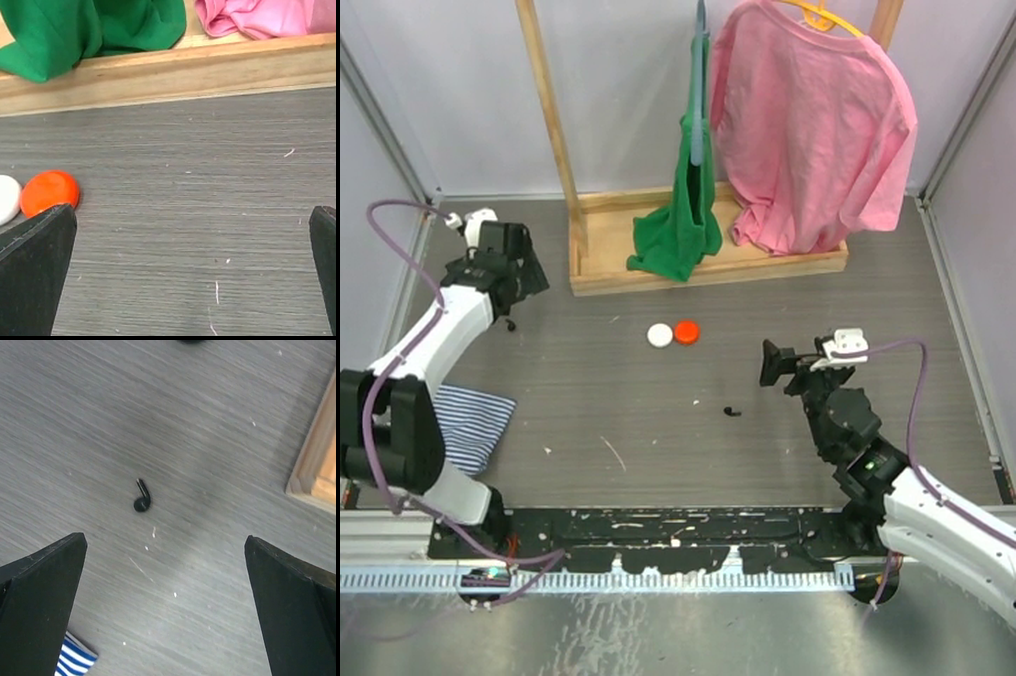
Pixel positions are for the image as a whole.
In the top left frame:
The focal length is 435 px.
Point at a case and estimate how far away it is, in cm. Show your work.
Pixel: (51, 192)
Edge pixels: (20, 197), (78, 186)
Span in the image = sqrt((78 - 20)**2 + (197 - 186)**2) = 59 px
Physical span ~ 4.9 cm
Distance from the camera = focal length * physical span / span in the image = 435 * 4.9 / 59 = 36.1 cm
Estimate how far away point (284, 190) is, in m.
0.35
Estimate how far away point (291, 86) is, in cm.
41.3
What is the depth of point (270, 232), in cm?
32.5
